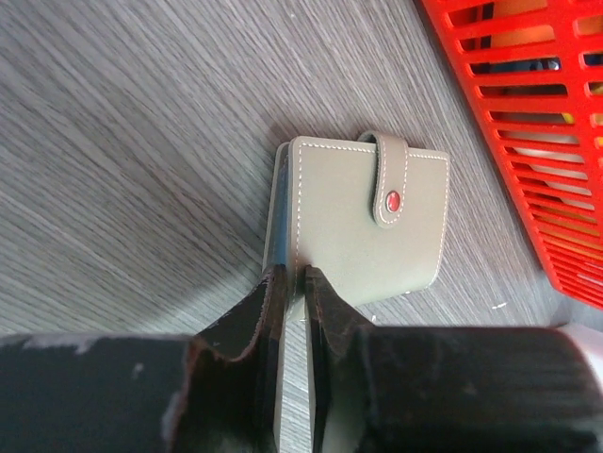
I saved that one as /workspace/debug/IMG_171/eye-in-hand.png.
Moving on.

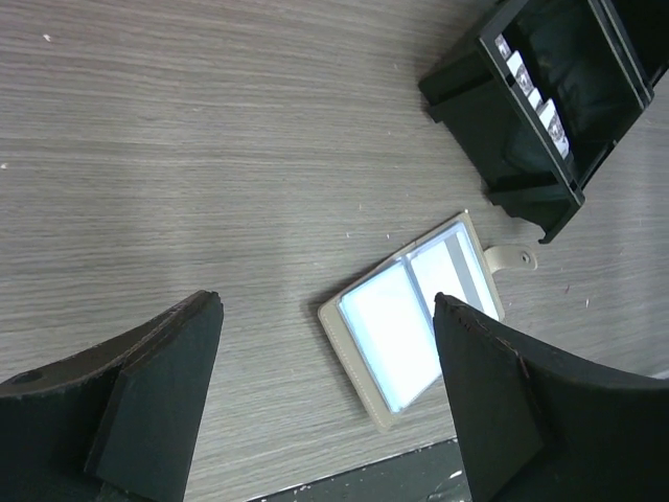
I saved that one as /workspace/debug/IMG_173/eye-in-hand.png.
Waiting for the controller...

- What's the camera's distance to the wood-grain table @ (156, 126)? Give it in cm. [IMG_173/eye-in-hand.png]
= 24.1
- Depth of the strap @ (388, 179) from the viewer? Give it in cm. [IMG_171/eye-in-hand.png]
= 16.4
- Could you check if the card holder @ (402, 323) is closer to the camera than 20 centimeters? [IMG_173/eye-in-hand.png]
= nope
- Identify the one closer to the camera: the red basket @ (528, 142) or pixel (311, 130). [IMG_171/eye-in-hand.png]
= pixel (311, 130)
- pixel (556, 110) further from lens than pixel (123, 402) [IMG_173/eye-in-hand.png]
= yep
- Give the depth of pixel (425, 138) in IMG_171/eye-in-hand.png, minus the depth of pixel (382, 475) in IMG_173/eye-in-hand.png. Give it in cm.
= -10.8
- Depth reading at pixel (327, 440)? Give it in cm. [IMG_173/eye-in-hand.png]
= 29.4
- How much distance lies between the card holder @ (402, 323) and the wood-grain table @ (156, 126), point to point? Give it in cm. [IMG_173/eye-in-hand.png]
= 20.9
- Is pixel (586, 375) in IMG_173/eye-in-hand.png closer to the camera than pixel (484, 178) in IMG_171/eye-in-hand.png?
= yep
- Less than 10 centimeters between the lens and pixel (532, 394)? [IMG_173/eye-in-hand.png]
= yep
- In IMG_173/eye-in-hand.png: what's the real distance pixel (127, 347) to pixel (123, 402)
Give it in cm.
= 1.6
